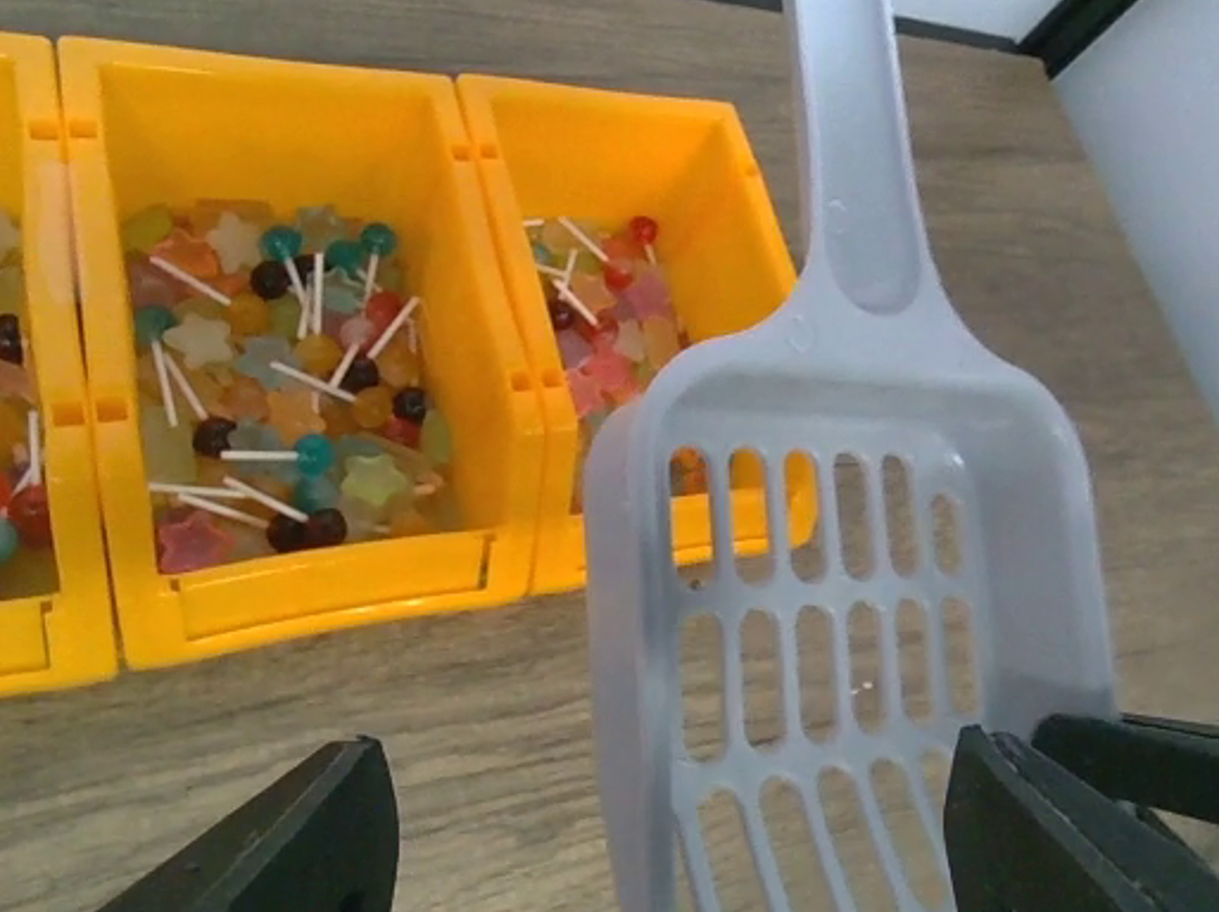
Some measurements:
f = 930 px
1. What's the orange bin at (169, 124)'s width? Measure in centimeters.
Approx. 11.8 cm
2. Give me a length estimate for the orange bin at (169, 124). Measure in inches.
Approx. 7.2 in
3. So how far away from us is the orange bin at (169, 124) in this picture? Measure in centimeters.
Approx. 30.0 cm
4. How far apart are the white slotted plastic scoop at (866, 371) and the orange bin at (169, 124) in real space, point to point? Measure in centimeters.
Approx. 26.7 cm
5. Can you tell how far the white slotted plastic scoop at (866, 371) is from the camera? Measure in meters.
Approx. 0.141 m
